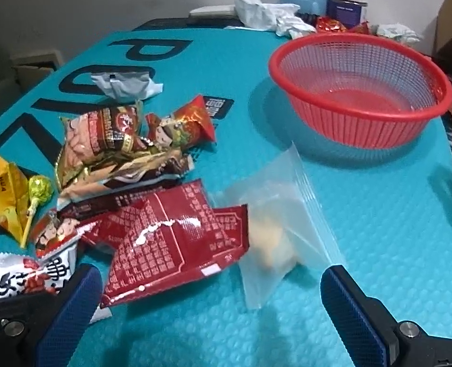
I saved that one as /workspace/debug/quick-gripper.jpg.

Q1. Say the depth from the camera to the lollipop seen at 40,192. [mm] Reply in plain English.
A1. Seen from the camera, the lollipop seen at 40,192 lies at a depth of 218 mm.

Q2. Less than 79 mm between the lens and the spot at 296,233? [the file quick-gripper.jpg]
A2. No

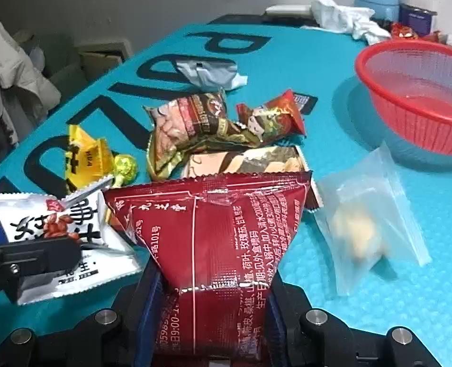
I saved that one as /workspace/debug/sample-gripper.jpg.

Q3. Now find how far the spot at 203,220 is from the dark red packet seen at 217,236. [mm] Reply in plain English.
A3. Measured in 3D, the distance from the dark red packet seen at 217,236 to the spot at 203,220 is 10 mm.

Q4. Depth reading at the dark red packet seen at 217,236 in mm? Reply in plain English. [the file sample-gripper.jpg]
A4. In camera coordinates, the dark red packet seen at 217,236 has a depth of 103 mm.

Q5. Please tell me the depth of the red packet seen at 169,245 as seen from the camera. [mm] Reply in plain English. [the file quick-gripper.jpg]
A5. From the look of it, the red packet seen at 169,245 is 134 mm from the camera.

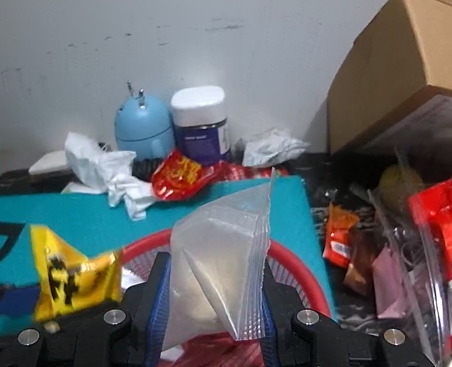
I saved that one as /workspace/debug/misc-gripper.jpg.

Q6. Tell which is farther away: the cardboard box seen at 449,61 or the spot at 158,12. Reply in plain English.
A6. From the camera's viewpoint, the farther of the cardboard box seen at 449,61 and the spot at 158,12 is the spot at 158,12.

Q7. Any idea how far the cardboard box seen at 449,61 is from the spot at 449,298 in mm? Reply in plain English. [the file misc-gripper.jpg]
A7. Taking depth into account, the cardboard box seen at 449,61 and the spot at 449,298 are 168 mm apart.

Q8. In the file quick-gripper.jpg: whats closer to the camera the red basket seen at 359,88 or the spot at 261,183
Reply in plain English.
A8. Between the red basket seen at 359,88 and the spot at 261,183, the one closer to the camera is the spot at 261,183.

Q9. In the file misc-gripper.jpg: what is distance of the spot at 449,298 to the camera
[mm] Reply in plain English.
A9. From the lens, the spot at 449,298 is about 150 mm away.

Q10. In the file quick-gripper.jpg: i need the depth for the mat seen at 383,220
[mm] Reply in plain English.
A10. The mat seen at 383,220 is at a depth of 192 mm.

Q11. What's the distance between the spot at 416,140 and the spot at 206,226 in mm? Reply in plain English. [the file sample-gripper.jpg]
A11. In the real scene, the spot at 416,140 and the spot at 206,226 are separated by 212 mm, point to point.

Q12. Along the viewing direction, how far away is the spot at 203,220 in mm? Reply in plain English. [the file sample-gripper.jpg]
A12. From the lens, the spot at 203,220 is about 109 mm away.

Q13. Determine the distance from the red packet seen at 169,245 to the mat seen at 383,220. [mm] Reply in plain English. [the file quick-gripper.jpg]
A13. The real-world distance between the red packet seen at 169,245 and the mat seen at 383,220 is approximately 154 mm.

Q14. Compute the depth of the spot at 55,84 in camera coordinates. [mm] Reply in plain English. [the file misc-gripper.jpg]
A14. The range from the camera to the spot at 55,84 is 383 mm.

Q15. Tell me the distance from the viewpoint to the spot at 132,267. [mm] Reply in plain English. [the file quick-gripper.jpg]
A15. The scene depth at the spot at 132,267 is 127 mm.

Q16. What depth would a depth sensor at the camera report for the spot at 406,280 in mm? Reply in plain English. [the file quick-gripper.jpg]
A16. The distance between the lens and the spot at 406,280 is 158 mm.

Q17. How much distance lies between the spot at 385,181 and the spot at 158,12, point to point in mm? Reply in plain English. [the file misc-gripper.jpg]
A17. The straight-line distance between the spot at 385,181 and the spot at 158,12 is 344 mm.

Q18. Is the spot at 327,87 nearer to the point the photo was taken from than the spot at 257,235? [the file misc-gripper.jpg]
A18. No

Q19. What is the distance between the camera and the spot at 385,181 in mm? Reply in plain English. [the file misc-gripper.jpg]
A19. The camera is separated from the spot at 385,181 by 290 mm.

